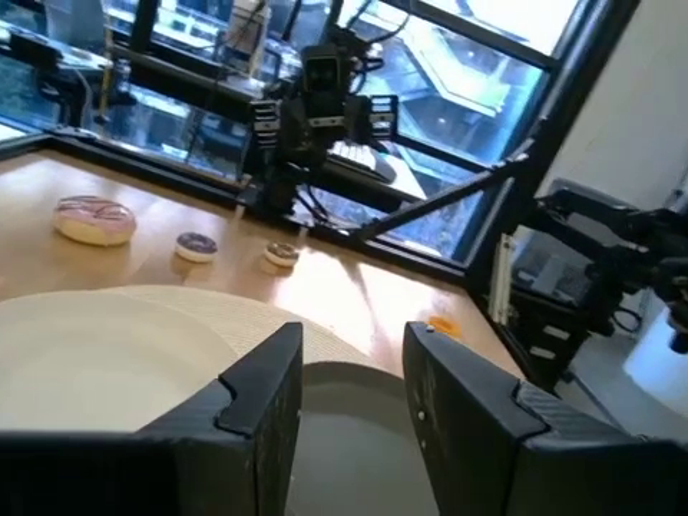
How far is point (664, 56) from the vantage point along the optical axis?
2.141 m

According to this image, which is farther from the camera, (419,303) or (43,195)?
(419,303)

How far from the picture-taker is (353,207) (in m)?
1.068

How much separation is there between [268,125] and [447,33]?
99.86 inches

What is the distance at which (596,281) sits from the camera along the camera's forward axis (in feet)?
2.648

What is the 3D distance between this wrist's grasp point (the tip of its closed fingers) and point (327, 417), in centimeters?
26.2

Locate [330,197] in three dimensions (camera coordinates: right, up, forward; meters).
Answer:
(-0.033, 0.138, 1.061)

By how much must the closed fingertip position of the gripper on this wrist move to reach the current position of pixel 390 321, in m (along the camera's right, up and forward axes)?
(0.052, -0.057, 0.456)

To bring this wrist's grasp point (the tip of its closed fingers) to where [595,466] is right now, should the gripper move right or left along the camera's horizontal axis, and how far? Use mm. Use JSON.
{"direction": "right", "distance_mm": 21}

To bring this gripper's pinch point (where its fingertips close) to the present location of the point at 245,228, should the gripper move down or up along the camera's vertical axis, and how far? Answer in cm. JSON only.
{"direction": "up", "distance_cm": 6.4}

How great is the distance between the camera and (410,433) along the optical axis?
0.373m

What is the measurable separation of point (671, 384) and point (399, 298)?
96.17 inches

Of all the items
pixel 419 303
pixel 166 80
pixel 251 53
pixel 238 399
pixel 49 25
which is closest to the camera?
pixel 238 399

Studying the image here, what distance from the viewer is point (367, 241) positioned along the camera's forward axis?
76.2cm

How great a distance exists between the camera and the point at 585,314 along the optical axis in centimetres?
81.0

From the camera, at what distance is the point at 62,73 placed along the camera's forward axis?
1831 millimetres

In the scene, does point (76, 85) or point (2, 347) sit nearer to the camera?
point (2, 347)

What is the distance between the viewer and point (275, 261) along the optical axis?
591 mm

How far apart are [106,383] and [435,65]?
9.395ft

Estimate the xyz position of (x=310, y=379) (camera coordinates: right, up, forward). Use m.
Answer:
(-0.027, -0.096, 0.367)

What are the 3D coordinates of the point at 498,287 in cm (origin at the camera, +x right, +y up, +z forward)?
(23.1, -4.5, 71.6)

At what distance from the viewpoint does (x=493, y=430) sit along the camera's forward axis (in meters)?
0.065

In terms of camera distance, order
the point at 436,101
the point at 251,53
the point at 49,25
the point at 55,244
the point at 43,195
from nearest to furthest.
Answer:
the point at 55,244
the point at 43,195
the point at 251,53
the point at 49,25
the point at 436,101

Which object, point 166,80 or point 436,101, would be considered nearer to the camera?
point 166,80

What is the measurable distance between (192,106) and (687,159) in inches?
91.59

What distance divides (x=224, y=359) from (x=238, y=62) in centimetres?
103.9

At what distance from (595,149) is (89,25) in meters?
2.517
